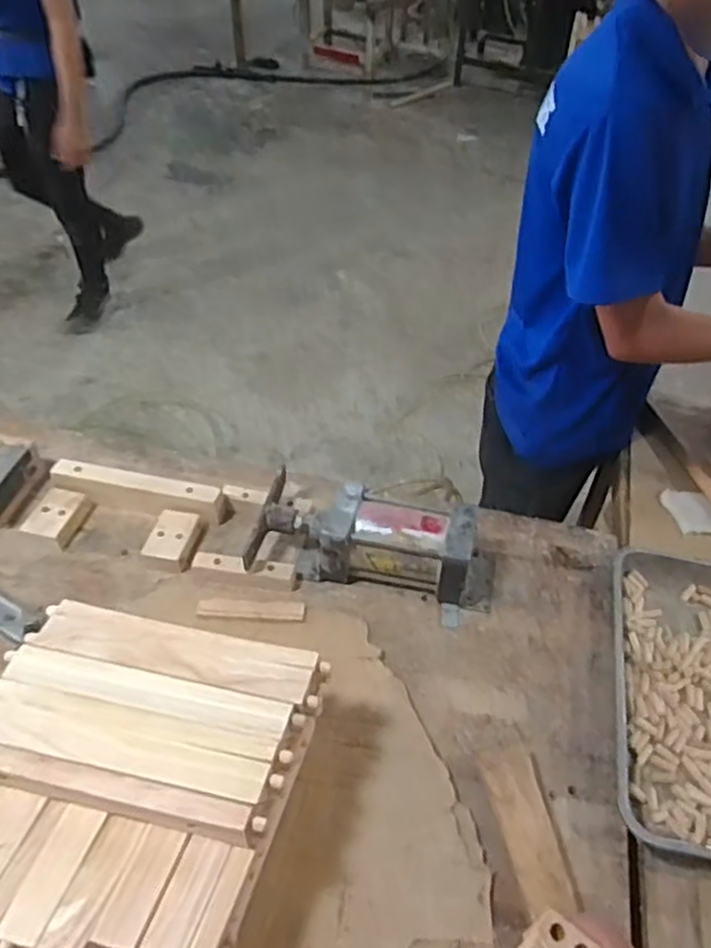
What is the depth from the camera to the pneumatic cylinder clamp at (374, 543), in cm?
90.4
